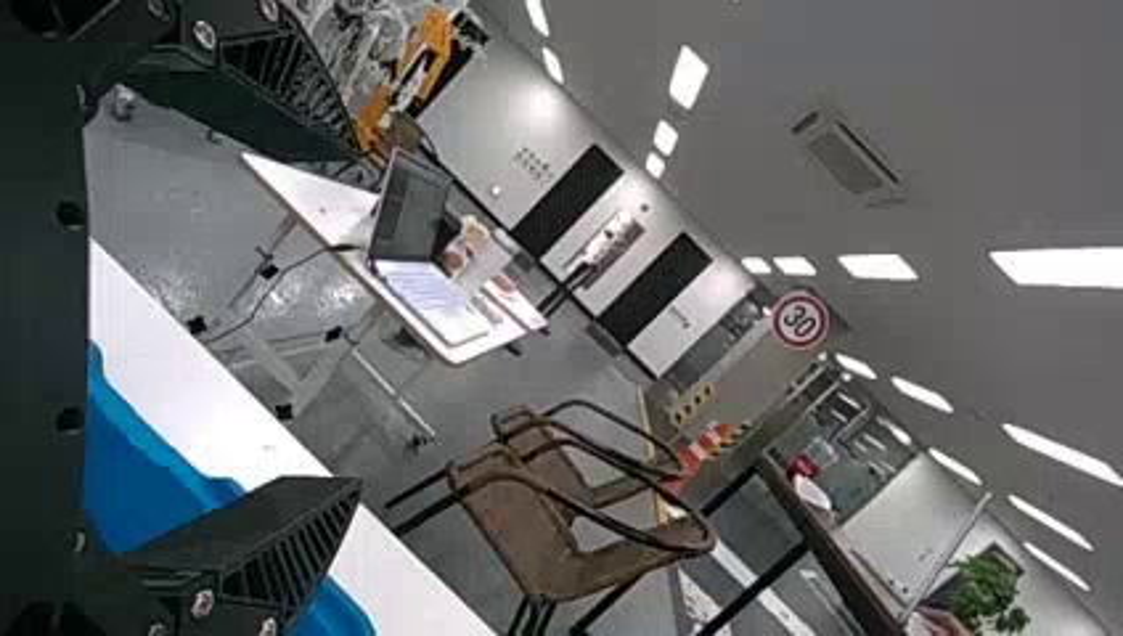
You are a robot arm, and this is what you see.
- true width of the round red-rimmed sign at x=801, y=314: 1.4 ft
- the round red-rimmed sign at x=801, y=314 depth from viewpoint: 15.5 ft
